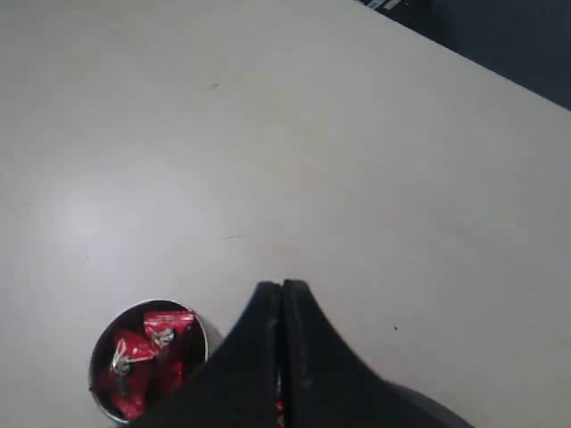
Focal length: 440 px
the cup at column 99, row 355 distance from lens (mm) ... 248
the spot at column 210, row 182 z-depth (mm) ... 392
more remote of the spot at column 251, row 242 and the spot at column 72, row 87 ... spot at column 72, row 87
farther from lens, the spot at column 403, row 265 or the spot at column 302, row 127 ... spot at column 302, row 127
deeper of the spot at column 278, row 354 and the spot at column 208, row 70 ... spot at column 208, row 70
